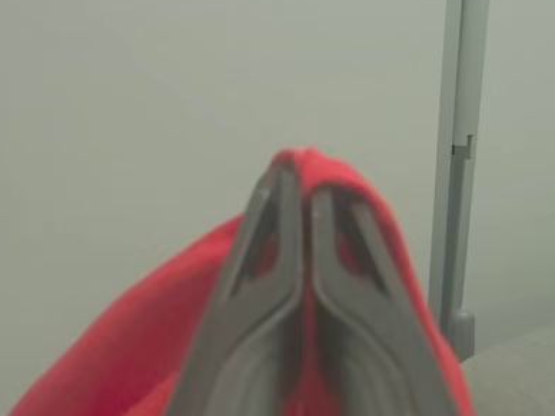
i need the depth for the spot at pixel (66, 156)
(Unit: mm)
696 millimeters.
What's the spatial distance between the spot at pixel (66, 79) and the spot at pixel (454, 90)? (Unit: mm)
505 millimeters.
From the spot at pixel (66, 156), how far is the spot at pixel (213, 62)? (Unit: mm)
179 millimeters.
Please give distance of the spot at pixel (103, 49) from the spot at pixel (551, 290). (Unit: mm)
815 millimeters.
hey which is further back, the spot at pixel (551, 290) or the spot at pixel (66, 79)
The spot at pixel (551, 290).
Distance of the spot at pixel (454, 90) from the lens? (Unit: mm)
919 millimeters.
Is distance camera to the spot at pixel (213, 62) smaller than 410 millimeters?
No.
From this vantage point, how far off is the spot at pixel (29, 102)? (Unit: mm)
663 millimeters.
